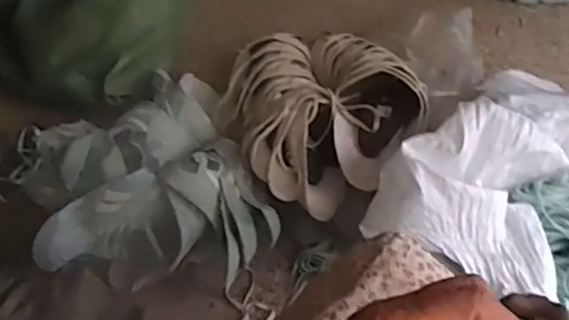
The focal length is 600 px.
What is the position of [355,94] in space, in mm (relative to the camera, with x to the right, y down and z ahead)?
(131, -122, 1081)

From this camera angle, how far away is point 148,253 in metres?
0.973

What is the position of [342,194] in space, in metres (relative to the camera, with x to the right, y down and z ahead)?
(0.101, 0.056, 1.034)

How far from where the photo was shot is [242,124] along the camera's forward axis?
1132mm

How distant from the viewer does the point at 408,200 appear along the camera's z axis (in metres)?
0.798

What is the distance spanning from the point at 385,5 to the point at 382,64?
1.542ft

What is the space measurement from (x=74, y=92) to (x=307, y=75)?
46.0 centimetres

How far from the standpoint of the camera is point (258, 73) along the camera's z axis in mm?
1161

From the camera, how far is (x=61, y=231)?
95.8cm

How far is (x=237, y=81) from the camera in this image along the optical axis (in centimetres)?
117.6

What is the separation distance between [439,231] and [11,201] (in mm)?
786

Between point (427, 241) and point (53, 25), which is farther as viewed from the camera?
point (53, 25)

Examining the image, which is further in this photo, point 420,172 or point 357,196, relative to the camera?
point 357,196

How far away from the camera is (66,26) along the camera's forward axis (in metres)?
1.188

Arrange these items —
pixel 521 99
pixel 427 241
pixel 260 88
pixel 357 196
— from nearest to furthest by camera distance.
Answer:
pixel 427 241, pixel 521 99, pixel 357 196, pixel 260 88

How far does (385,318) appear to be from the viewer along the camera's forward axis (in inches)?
10.13

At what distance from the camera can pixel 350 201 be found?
103.1cm

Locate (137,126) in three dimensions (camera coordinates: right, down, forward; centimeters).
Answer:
(-24.4, -6.0, 101.9)

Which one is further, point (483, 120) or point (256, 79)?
point (256, 79)

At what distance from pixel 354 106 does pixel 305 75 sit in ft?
0.454

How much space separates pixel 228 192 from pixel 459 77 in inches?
20.46

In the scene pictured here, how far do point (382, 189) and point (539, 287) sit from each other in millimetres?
241

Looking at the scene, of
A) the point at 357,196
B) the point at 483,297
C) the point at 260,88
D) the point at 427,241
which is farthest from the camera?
the point at 260,88
